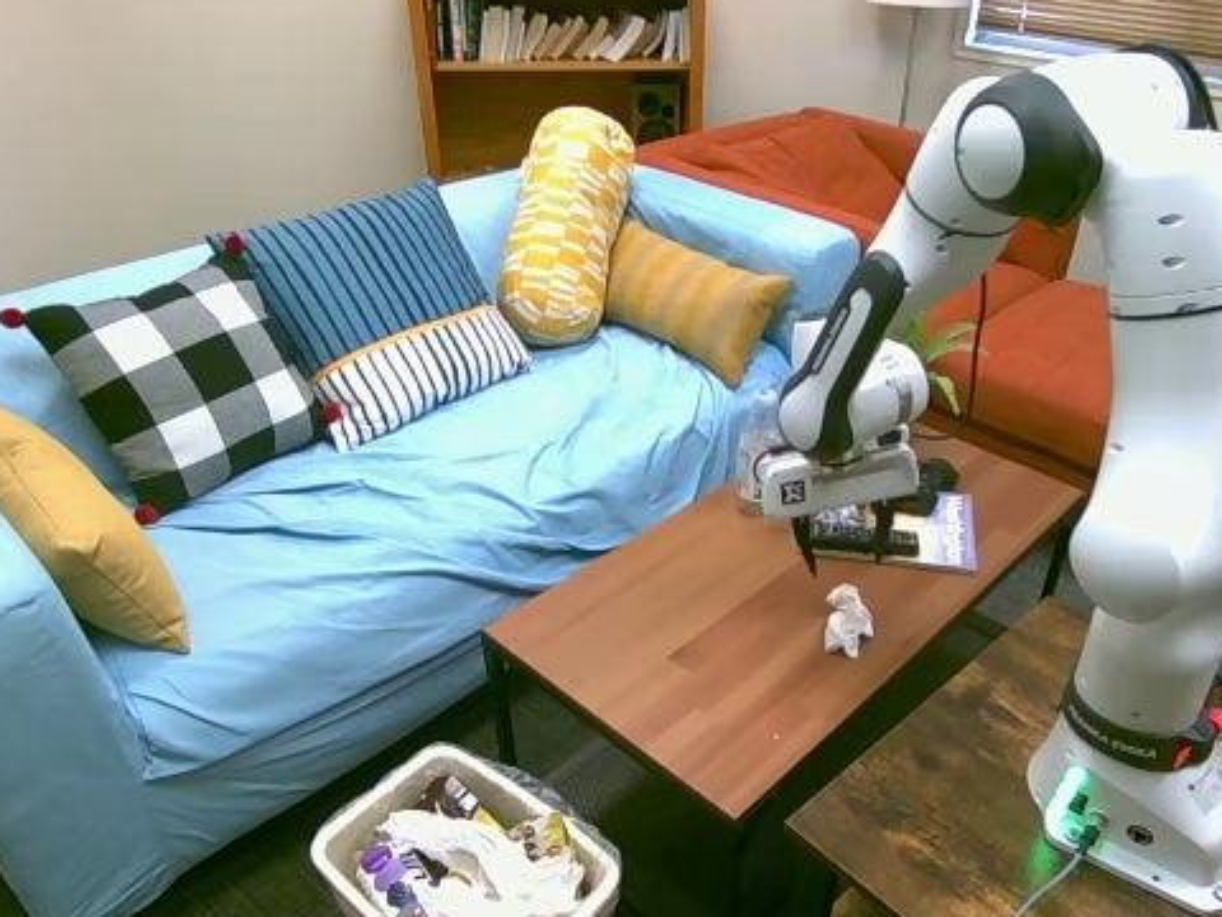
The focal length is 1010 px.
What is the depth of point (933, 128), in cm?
87.9
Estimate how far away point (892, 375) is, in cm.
109.7
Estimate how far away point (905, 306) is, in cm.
95.8
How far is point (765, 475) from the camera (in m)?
1.254
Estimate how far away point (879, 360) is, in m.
1.105
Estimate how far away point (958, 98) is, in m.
0.854
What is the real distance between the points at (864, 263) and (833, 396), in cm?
14.0
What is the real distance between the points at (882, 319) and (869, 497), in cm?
35.6
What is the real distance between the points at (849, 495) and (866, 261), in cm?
38.0
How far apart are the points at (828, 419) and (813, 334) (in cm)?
14.6
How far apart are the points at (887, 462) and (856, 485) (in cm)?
4.7
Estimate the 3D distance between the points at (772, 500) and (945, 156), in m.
0.500
